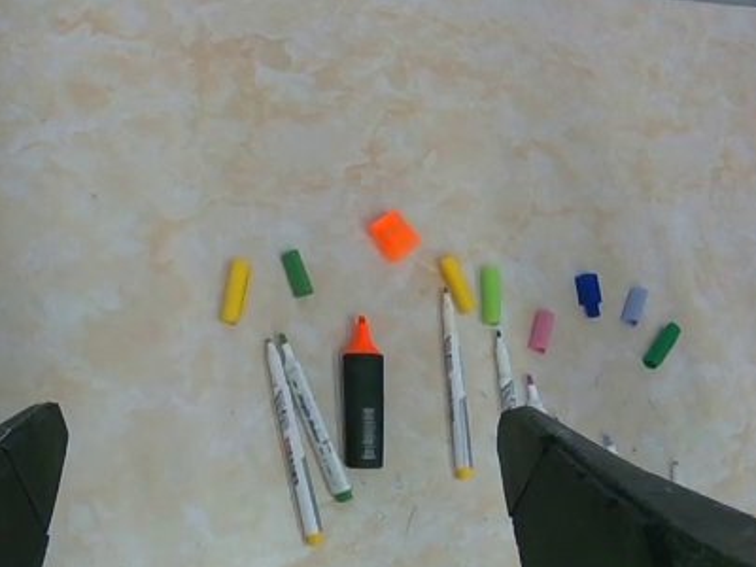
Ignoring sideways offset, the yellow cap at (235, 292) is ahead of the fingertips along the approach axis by 23.9cm.
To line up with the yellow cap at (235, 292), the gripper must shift left.
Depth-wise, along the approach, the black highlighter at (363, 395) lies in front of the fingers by 19.2cm.
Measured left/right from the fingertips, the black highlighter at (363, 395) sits 5.0cm to the right.
